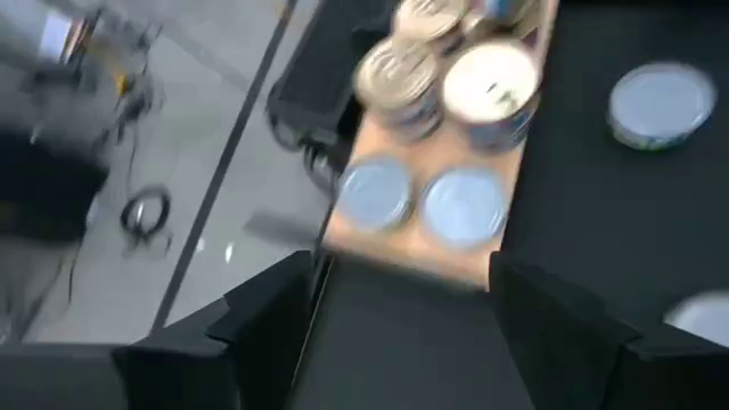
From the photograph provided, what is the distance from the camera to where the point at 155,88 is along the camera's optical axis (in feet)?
7.352

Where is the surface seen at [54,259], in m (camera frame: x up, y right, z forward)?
(-0.291, -1.806, 2.104)

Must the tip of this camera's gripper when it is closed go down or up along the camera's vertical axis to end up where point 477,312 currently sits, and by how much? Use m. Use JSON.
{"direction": "down", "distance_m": 0.093}

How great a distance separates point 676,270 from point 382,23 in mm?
465

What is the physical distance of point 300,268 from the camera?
0.093 metres

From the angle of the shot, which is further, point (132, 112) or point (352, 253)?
point (132, 112)

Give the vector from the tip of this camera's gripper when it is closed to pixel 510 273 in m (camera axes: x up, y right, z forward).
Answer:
(0.003, 0.026, -0.017)

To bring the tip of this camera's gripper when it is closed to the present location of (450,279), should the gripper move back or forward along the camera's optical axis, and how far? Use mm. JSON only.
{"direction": "forward", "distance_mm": 275}

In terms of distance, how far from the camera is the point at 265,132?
5.900 ft

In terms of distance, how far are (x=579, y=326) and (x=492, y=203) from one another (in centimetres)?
29.7

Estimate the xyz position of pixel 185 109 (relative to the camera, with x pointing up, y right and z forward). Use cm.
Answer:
(55.9, -103.3, 207.9)

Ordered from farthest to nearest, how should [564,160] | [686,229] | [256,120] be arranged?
1. [256,120]
2. [564,160]
3. [686,229]

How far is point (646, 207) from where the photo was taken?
370 millimetres

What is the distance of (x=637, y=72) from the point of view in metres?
0.378

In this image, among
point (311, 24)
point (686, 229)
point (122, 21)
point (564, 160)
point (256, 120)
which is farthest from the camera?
point (122, 21)

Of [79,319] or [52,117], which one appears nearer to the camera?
[79,319]

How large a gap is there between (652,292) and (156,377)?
429mm

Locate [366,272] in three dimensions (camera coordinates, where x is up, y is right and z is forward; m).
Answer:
(-0.079, -0.002, 0.457)

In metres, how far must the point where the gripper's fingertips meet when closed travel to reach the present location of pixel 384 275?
0.344

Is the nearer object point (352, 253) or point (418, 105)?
point (418, 105)

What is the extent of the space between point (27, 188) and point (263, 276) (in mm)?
2463

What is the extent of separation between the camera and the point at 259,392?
6.8cm

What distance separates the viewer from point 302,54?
1011mm

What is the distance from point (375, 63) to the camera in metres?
0.385

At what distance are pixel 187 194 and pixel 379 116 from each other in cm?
174.5

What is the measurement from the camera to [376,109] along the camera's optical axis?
1.266 ft

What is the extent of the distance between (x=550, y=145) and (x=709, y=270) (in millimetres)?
188
